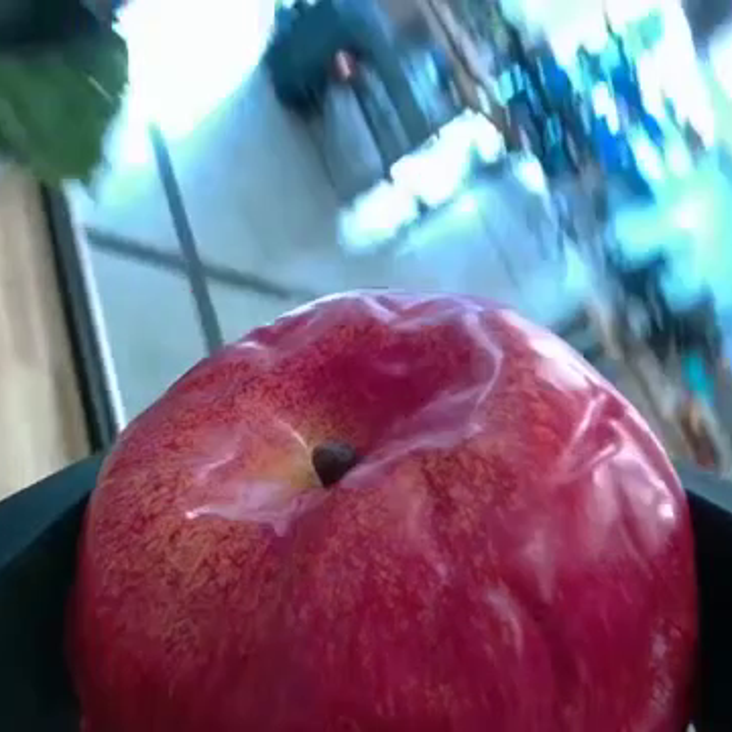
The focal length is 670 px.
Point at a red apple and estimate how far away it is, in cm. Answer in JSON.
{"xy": [389, 541], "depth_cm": 6.6}
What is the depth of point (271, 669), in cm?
6.4
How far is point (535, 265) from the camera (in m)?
3.826
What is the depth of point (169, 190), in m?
2.334
